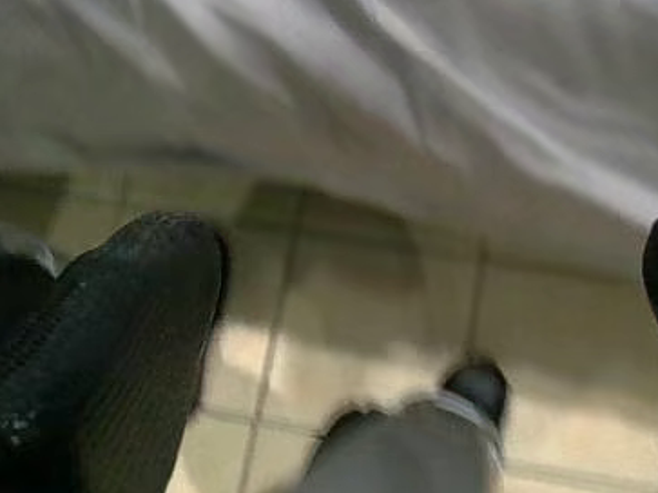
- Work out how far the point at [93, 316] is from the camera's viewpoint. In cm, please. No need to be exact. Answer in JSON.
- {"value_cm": 7}
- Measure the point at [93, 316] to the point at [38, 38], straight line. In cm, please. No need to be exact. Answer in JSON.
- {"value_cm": 34}
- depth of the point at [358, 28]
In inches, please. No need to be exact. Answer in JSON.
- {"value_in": 12}
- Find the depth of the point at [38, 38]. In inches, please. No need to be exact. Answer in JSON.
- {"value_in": 15}
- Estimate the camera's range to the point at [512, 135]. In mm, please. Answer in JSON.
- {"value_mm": 330}
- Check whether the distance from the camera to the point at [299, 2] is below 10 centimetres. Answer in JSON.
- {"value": false}
